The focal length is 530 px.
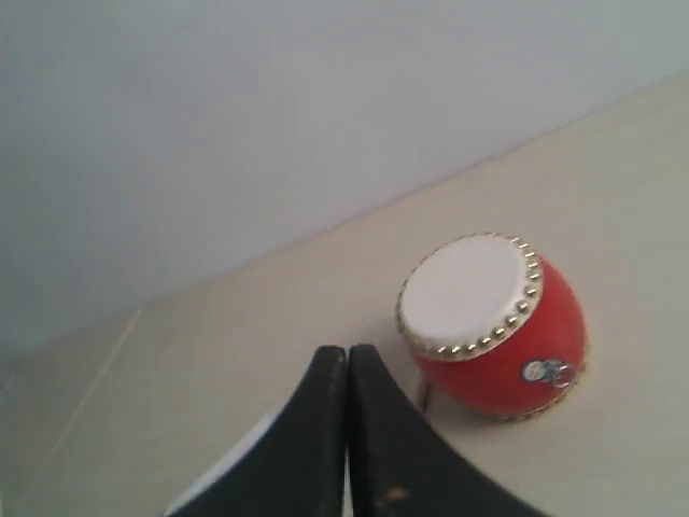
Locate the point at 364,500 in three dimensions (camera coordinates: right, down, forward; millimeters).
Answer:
(3, 39, 79)

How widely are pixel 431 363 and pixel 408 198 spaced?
0.390 m

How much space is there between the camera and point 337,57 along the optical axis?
62.9 centimetres

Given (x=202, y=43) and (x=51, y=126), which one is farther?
(x=51, y=126)

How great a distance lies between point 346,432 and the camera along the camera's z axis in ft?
0.325

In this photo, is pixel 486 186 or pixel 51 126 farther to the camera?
pixel 51 126

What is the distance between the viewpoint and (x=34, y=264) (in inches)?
41.35

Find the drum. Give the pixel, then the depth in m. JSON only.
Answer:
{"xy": [494, 325], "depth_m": 0.364}

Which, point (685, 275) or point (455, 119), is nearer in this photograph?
point (685, 275)

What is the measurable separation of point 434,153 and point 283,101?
20.8 centimetres

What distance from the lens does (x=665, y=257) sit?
1.437 ft

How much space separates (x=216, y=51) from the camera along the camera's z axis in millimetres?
648

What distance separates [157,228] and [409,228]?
45.5 cm

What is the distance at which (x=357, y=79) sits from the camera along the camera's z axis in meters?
0.644

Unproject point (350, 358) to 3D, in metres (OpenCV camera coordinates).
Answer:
(0.002, 0.025, 0.108)

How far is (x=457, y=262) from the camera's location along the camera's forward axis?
426mm

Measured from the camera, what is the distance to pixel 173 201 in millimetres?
852

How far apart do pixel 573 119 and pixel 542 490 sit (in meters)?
0.435
